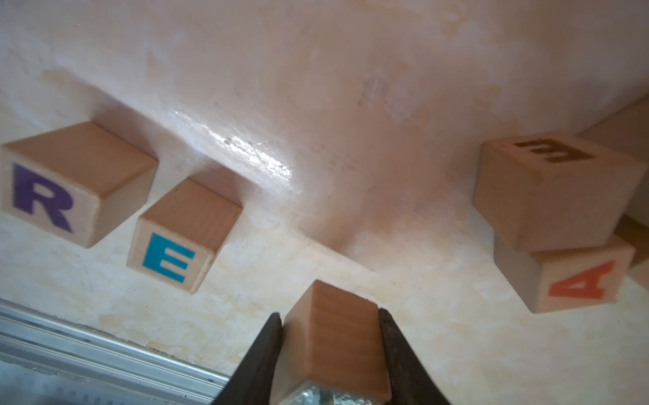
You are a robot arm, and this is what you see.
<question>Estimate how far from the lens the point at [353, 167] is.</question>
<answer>10.0 centimeters from the camera.</answer>
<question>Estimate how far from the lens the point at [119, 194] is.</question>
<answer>8.8 centimeters from the camera.</answer>
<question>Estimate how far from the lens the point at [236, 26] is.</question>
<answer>7.8 centimeters from the camera.</answer>
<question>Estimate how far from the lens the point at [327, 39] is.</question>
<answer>7.9 centimeters from the camera.</answer>
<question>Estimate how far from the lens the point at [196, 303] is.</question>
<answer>14.8 centimeters from the camera.</answer>
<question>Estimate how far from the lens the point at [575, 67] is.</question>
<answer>8.0 centimeters from the camera.</answer>
